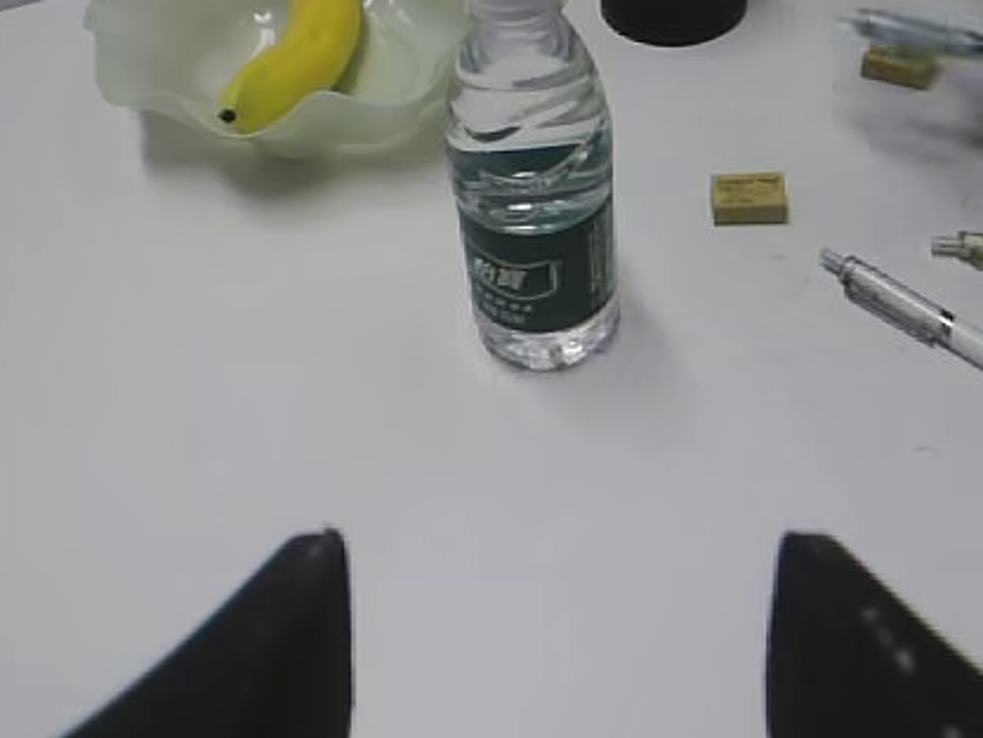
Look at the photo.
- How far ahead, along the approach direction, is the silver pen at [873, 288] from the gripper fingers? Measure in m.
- Approximately 0.339 m.
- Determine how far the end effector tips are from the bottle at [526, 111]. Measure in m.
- I'd put it at 0.271 m.
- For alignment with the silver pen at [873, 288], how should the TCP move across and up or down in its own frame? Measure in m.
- Go 0.134 m right and 0.091 m down.
